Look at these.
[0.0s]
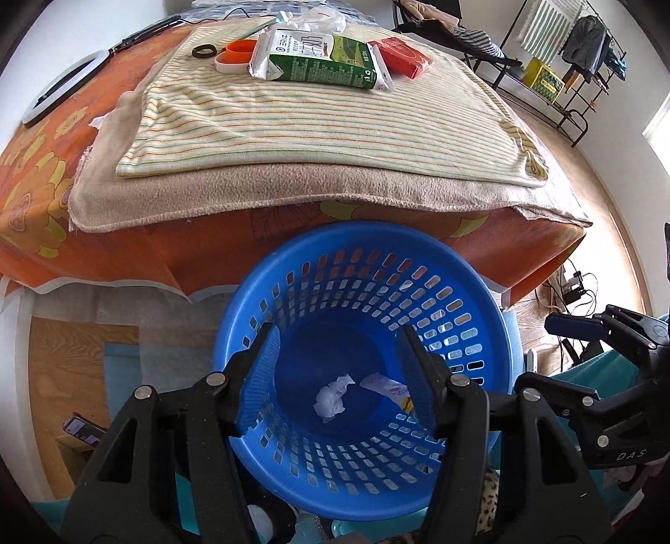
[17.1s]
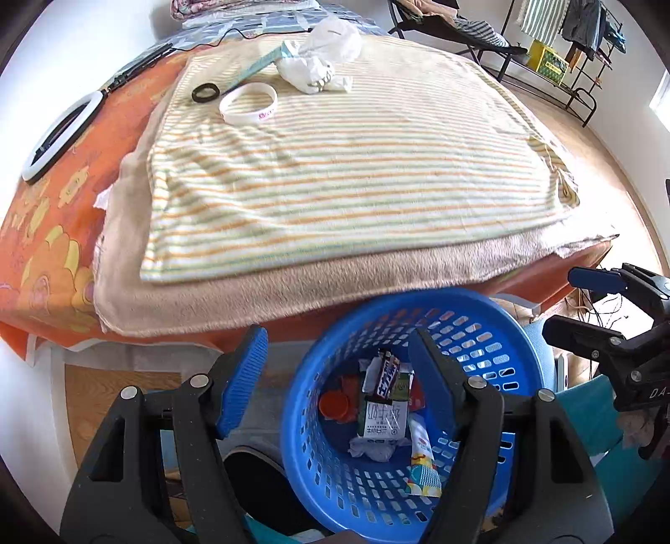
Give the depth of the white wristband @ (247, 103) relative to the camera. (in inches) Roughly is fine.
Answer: 9
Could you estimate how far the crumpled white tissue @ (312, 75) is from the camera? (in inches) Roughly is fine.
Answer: 9
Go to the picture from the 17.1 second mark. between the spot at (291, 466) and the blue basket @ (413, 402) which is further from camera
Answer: blue basket @ (413, 402)
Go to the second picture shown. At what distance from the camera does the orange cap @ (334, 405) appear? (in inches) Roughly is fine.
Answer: 14
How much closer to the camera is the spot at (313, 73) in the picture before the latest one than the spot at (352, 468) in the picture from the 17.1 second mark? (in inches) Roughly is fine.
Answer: 3
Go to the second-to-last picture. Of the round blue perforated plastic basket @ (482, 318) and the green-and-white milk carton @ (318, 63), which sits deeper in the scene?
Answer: round blue perforated plastic basket
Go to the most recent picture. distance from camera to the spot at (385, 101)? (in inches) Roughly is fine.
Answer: 10
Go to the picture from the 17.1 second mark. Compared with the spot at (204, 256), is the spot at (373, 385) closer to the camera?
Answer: No
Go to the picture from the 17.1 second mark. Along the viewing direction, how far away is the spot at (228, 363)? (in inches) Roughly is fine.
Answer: 3
